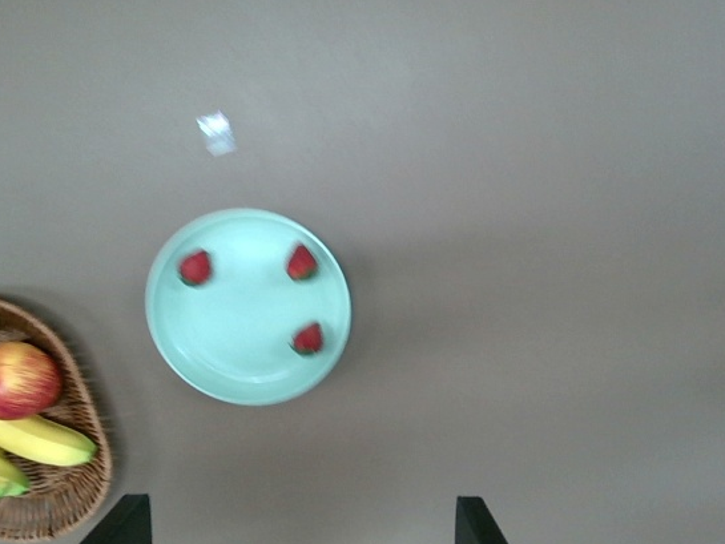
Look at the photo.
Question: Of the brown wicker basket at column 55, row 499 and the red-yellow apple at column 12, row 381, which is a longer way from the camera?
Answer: brown wicker basket

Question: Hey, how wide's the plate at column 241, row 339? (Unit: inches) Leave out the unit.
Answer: 8.0

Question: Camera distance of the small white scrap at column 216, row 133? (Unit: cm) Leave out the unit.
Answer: 48.4

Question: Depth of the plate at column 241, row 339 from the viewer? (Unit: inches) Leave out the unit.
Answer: 21.1

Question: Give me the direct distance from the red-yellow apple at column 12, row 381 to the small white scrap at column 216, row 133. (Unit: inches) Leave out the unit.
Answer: 11.8

